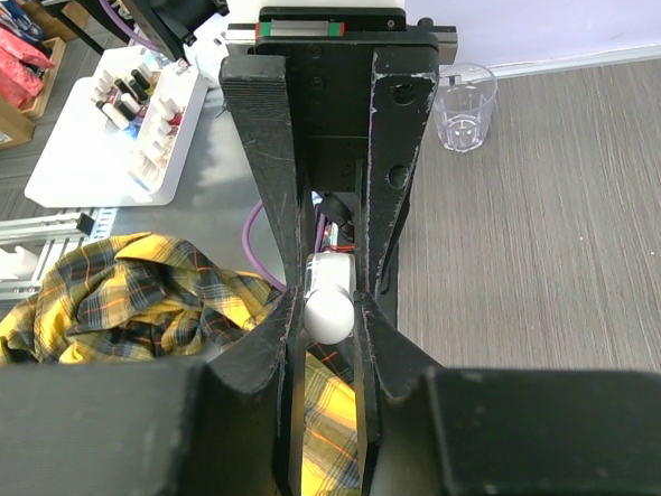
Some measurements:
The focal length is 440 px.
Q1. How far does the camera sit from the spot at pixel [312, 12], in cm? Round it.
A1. About 14 cm from the camera.

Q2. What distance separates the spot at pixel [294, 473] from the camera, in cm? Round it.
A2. The spot at pixel [294, 473] sits about 8 cm away.

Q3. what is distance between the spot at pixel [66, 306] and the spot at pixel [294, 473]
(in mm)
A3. About 596 mm, straight-line.

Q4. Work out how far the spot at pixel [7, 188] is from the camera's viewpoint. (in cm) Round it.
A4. Somewhere near 215 cm.

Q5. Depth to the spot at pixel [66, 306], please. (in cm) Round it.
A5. 57 cm from the camera.

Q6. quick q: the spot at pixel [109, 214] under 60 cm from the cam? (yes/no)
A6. no

